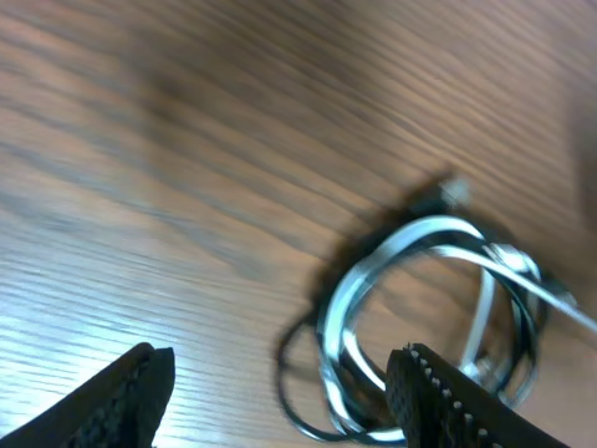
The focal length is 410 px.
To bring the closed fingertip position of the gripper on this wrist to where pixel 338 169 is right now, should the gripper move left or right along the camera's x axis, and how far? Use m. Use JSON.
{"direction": "right", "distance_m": 0.024}

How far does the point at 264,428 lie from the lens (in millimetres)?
197

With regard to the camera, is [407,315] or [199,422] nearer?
[199,422]

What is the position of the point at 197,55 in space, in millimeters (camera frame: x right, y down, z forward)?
(-41, -68, 160)

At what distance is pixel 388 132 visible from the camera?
19.6 centimetres

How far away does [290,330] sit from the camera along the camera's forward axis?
194mm

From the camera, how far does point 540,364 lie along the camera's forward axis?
25.9 centimetres

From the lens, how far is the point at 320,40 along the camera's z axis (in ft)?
0.58

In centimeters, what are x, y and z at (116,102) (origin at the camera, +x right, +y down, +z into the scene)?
(-7.0, -4.7, 15.2)

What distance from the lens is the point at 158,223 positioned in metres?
0.17

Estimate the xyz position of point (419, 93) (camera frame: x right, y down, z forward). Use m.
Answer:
(0.059, -0.063, 0.199)

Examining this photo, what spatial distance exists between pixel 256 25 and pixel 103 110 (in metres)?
0.07

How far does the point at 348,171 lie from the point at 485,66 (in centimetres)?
9.3

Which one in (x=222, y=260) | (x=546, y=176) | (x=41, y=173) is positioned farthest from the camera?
(x=546, y=176)

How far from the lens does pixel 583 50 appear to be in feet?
0.76

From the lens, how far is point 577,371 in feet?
0.89

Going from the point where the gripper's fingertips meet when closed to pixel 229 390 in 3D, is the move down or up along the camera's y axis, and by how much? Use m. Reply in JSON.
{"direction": "down", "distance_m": 0.044}

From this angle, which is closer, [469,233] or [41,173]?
[41,173]

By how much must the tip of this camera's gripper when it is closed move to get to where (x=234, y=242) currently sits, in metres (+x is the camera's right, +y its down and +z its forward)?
(-0.023, -0.026, 0.082)

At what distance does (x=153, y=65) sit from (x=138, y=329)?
0.355 ft

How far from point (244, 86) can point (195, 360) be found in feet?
0.40

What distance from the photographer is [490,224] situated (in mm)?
227

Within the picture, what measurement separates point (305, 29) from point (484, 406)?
15.9 cm

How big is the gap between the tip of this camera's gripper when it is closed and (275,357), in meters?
0.10

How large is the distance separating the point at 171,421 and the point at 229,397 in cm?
2.8

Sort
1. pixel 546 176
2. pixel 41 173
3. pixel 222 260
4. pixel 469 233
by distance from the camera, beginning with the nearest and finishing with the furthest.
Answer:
pixel 41 173 < pixel 222 260 < pixel 469 233 < pixel 546 176
